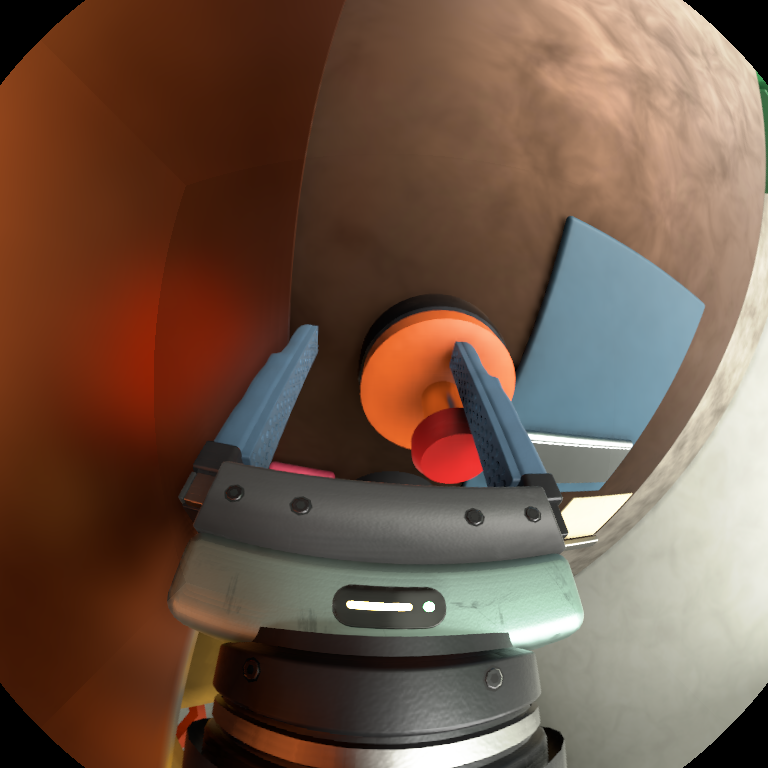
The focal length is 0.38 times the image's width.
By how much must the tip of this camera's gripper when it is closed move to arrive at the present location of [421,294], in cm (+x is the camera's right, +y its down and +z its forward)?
(2.5, -4.0, 2.9)

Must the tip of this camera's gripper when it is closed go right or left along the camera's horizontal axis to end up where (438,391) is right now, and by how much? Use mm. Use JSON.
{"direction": "right", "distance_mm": 31}

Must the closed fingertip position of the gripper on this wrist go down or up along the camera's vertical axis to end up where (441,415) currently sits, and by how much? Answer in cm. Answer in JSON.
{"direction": "down", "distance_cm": 3.7}

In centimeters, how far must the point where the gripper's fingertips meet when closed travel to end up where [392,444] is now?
12.9

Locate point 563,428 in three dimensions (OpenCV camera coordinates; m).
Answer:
(0.177, 0.044, 0.249)

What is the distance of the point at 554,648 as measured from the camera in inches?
95.01

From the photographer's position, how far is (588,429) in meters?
0.251

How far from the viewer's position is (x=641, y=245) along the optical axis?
0.522 ft

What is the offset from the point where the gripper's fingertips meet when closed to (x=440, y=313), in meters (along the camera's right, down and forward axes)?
(0.033, -0.020, 0.003)

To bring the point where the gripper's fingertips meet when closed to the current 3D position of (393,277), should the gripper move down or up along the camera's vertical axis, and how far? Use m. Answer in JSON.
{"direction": "up", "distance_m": 0.050}

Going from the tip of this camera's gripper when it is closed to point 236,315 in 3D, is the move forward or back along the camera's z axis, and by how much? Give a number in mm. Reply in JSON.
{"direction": "back", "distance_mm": 83}

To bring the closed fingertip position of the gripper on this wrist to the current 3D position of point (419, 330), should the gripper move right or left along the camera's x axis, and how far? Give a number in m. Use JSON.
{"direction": "right", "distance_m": 0.019}

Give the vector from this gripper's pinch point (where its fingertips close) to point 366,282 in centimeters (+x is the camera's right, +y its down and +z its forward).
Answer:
(-1.3, -4.7, 2.5)

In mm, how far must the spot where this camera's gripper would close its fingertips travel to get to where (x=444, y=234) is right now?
86

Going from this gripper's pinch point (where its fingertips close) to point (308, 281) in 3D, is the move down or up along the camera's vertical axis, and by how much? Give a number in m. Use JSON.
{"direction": "up", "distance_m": 0.049}

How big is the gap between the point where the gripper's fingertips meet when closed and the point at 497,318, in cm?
9.5

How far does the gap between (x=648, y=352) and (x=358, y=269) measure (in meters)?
0.279

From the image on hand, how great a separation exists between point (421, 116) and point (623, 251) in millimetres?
178

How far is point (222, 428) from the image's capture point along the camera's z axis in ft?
0.275

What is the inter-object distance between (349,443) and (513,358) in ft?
0.539
